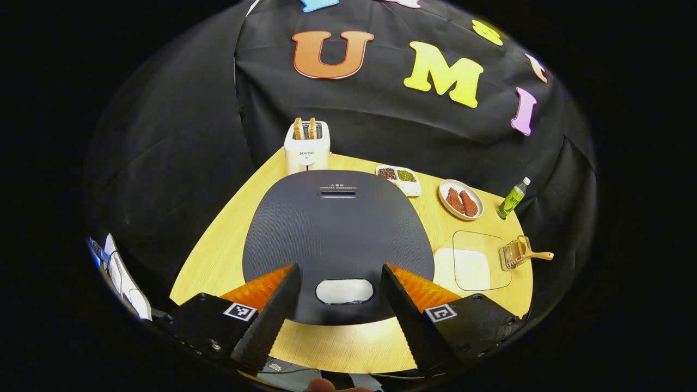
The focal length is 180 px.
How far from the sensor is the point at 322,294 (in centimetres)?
13.9

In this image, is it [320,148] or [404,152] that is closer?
[320,148]

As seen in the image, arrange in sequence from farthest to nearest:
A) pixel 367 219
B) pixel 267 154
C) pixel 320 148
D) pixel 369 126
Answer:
pixel 267 154, pixel 369 126, pixel 320 148, pixel 367 219

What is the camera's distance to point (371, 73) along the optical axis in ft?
1.573

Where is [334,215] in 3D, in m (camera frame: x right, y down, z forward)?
(-0.014, 0.024, 0.203)

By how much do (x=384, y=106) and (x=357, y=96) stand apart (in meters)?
0.112

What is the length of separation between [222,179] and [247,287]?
0.797 meters

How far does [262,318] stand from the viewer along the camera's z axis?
0.064 metres

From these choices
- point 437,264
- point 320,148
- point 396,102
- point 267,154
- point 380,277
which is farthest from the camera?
point 267,154

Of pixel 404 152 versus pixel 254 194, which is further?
pixel 404 152

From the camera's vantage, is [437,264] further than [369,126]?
No

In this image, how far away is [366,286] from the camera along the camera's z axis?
147 mm

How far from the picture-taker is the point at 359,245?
0.178 metres

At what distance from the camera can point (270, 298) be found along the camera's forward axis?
8.6cm

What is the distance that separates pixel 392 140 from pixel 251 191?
56.6 cm

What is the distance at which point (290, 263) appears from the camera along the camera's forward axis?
15.7cm

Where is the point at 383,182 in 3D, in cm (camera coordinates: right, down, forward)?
(5.5, -2.7, 25.2)

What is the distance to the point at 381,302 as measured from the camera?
135 millimetres

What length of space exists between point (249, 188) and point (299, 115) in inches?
15.56

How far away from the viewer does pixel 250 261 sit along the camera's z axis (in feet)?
0.494

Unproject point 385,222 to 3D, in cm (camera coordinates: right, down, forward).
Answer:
(4.6, 3.3, 20.1)

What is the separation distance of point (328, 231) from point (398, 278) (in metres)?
0.097

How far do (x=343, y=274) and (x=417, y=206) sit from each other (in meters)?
0.387
